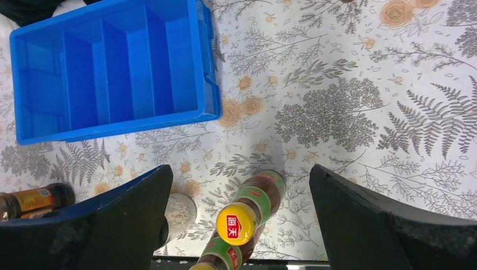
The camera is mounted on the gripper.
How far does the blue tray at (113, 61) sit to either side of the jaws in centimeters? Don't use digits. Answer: left: twenty-one centimetres
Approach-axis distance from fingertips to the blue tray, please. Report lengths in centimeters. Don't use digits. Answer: twenty-eight centimetres
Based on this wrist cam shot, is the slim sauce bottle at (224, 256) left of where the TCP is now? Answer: yes
